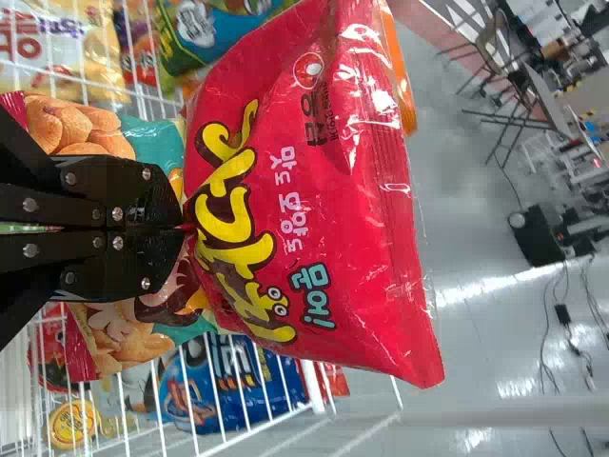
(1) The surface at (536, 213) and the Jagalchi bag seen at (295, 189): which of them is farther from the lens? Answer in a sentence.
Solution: Of the surface at (536, 213) and the Jagalchi bag seen at (295, 189), the camera is farther from the surface at (536, 213).
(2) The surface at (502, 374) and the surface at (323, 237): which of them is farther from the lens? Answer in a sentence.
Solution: Of the surface at (502, 374) and the surface at (323, 237), the camera is farther from the surface at (502, 374).
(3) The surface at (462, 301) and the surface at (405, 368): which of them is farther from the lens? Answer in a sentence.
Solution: Of the surface at (462, 301) and the surface at (405, 368), the camera is farther from the surface at (462, 301).
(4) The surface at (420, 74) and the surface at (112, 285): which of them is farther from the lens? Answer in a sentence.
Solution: Of the surface at (420, 74) and the surface at (112, 285), the camera is farther from the surface at (420, 74).
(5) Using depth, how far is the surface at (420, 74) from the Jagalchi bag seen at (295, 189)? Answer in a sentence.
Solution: The surface at (420, 74) and the Jagalchi bag seen at (295, 189) are 12.8 feet apart.
